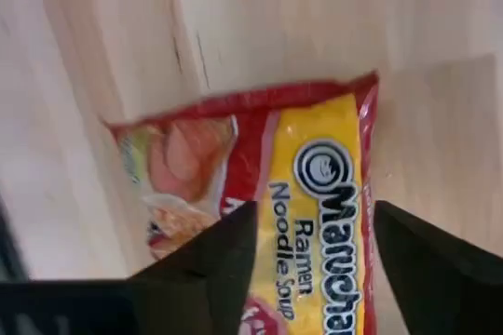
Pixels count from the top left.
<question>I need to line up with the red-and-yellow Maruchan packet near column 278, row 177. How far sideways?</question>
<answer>It comes to 1.7 centimeters left.</answer>
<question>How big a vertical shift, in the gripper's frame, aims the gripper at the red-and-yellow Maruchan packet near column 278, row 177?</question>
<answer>Target offset 0.8 centimeters up.</answer>
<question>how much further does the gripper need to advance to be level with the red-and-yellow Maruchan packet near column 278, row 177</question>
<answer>Close to 1.7 centimeters.</answer>
